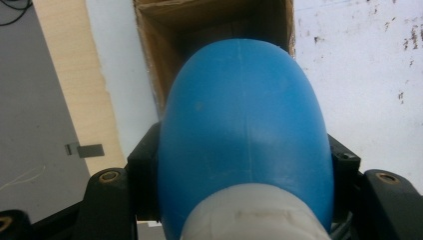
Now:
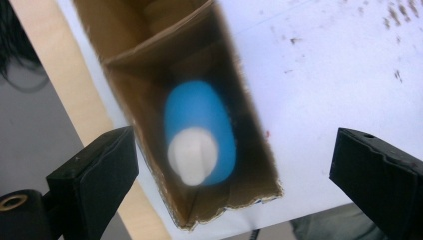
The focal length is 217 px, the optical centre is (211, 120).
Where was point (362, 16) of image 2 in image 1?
[386, 31]
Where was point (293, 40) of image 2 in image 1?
[316, 39]
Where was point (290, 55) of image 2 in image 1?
[310, 53]
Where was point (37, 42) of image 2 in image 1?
out of view
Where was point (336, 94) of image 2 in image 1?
[342, 102]
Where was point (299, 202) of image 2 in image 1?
hidden
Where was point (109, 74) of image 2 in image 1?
[141, 21]
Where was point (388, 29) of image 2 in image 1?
[405, 50]
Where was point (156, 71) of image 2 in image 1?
[175, 35]
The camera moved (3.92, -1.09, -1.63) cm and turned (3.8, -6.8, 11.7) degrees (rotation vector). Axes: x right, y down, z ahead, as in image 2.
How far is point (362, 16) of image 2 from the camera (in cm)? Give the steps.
Same point in image 1: (386, 31)
Lens distortion: small
Without the rotation = (386, 31) rotated by (-3.8, 6.8, -11.7) degrees = (403, 1)
Disparity in x = 403 − 362 = 41 px
Pixels from centre = 403 − 211 = 192 px
Depth = (focal length × move right − pixels from centre × move ahead) / disparity = (217 × 3.92 − 192 × (-1.63)) / 41 = (850.64 − (-312.96)) / 41 = 1163.6 / 41 = 28.4 cm
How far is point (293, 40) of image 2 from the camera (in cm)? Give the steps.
Same point in image 1: (316, 39)
Lens distortion: small
Without the rotation = (316, 39) rotated by (-3.8, 6.8, -11.7) degrees = (328, 28)
Disparity in x = 328 − 293 = 35 px
Pixels from centre = 328 − 211 = 117 px
Depth = (focal length × move right − pixels from centre × move ahead) / disparity = (217 × 3.92 − 117 × (-1.63)) / 35 = (850.64 − (-190.71)) / 35 = 1041.35 / 35 = 29.8 cm
